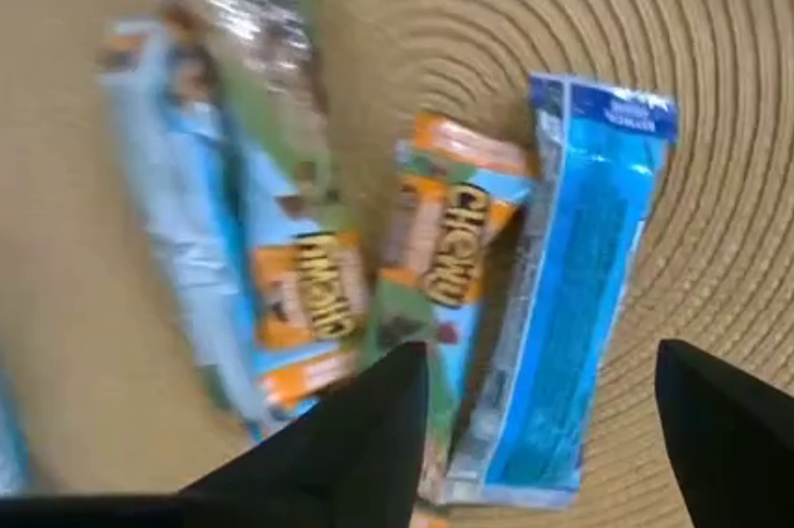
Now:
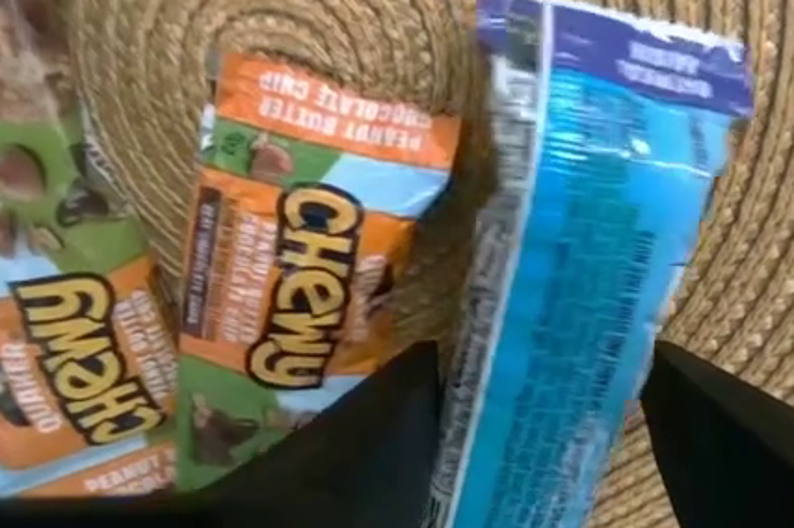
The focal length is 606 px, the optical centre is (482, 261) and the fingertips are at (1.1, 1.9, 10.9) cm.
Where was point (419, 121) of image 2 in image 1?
[515, 151]
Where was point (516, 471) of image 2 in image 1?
[553, 346]
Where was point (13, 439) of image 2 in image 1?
[277, 332]
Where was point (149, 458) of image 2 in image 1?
[339, 356]
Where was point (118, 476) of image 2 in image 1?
[321, 367]
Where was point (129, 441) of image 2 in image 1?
[332, 342]
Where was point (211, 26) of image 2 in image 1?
[403, 99]
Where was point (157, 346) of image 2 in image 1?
[358, 281]
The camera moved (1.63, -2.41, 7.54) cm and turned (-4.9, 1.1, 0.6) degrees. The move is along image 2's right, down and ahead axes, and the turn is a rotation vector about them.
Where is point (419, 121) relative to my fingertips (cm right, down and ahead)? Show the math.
Match in image 1: (515, 151)
Lens distortion: small
With the camera's turn undone = (515, 151) rotated by (4.9, -1.1, -0.6) degrees = (502, 96)
Parallax in x = 502 - 419 = 83 px
Pixels from centre = 502 - 482 = 20 px
Depth = (focal length * move right - pixels from centre * move ahead) / parallax = (606 * 1.63 - 20 * 7.54) / 83 = (987.78 - 150.8) / 83 = 836.98 / 83 = 10.1 cm
Right of the camera = (x - centre x) * depth / focal length = (419 - 482) * 10.1 / 606 = -1.0 cm
Down from the camera = (y - centre y) * depth / focal length = (121 - 261) * 10.1 / 606 = -2.3 cm
From the fingertips = (right, down, depth) - fingertips = (-1.0, -2.3, 10.1) - (1.1, 1.9, 10.9) = (-2.1, -4.2, -0.8) cm
Between the fingers? no
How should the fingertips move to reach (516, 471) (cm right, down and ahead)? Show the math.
Match in image 1: (553, 346)
Lens distortion: small
With the camera's turn undone = (553, 346) rotated by (4.9, -1.1, -0.6) degrees = (541, 293)
Parallax in y = 293 - 471 = -178 px
Pixels from centre = 293 - 261 = 32 px
Depth = (focal length * move down - pixels from centre * move ahead) / parallax = (606 * (-2.41) - 32 * 7.54) / (-178) = (-1460.46 - 241.28) / (-178) = -1701.74 / (-178) = 9.6 cm
Right of the camera = (x - centre x) * depth / focal length = (516 - 482) * 9.6 / 606 = 0.5 cm
Down from the camera = (y - centre y) * depth / focal length = (471 - 261) * 9.6 / 606 = 3.3 cm
From the fingertips = (right, down, depth) - fingertips = (0.5, 3.3, 9.6) - (1.1, 1.9, 10.9) = (-0.6, 1.4, -1.3) cm
Between the fingers? yes
